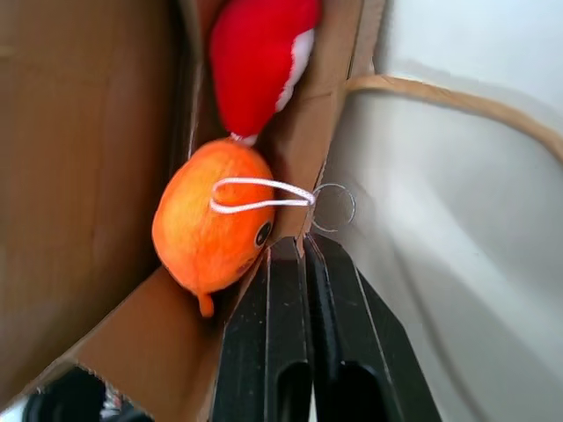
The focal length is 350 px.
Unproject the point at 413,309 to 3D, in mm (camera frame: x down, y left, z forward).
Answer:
(36, -48, 122)

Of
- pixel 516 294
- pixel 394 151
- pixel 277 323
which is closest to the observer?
pixel 277 323

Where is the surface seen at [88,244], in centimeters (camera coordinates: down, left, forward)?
(1.5, 8.0, 14.6)

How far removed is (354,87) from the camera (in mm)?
135

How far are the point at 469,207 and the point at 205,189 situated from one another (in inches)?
3.69

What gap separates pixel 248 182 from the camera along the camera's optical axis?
0.14 m

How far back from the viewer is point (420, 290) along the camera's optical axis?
0.12 meters

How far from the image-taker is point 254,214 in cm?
14.1

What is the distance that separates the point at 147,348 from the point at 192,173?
0.231 ft

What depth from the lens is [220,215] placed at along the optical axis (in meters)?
0.14

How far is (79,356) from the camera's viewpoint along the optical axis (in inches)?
4.24

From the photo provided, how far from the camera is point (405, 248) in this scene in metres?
0.13

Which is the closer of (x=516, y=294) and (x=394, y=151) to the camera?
(x=516, y=294)

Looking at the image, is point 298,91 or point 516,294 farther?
point 298,91

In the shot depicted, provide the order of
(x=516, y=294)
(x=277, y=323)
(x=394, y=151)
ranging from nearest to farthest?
(x=277, y=323) → (x=516, y=294) → (x=394, y=151)

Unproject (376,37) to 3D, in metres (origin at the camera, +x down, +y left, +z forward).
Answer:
(-0.068, -0.039, 0.136)

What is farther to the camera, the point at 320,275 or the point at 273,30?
the point at 273,30

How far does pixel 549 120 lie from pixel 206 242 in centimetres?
11.6

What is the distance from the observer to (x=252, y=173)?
0.14m

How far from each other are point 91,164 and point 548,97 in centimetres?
14.7

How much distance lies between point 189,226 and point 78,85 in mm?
64

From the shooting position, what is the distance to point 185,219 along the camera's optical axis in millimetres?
138

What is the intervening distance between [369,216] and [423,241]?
0.095ft
